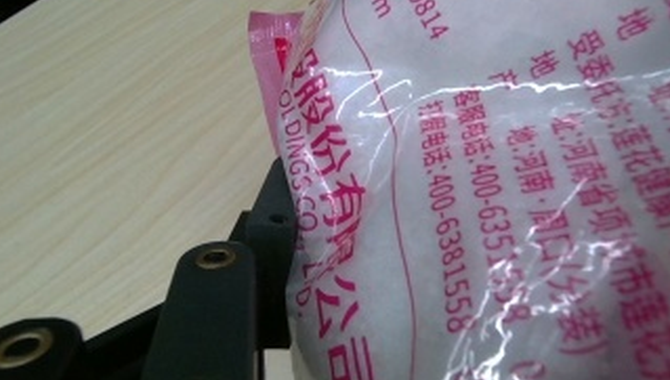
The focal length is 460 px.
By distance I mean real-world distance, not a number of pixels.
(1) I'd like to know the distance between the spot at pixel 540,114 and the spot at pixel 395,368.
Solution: Just about 1.7 inches.
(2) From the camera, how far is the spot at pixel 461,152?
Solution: The camera is 2.7 inches from the spot at pixel 461,152.
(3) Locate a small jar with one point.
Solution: I can't tell, because I don't see any small jar.
